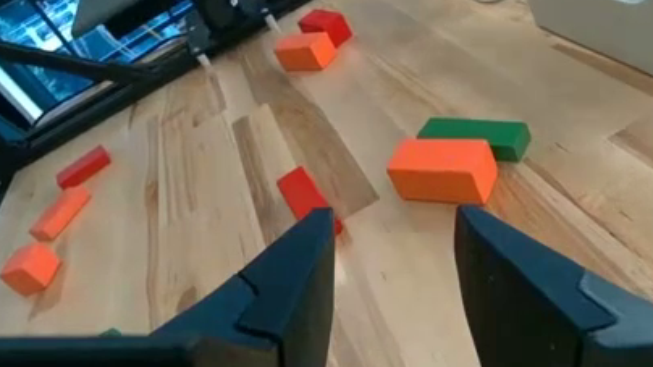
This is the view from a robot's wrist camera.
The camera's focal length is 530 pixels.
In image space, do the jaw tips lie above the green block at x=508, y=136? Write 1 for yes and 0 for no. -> 0
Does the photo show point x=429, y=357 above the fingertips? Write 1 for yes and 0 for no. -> 0
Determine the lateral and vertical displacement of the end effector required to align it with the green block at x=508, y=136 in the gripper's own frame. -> 0.092 m right, then 0.062 m down
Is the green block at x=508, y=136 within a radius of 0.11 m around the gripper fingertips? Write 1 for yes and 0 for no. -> 0
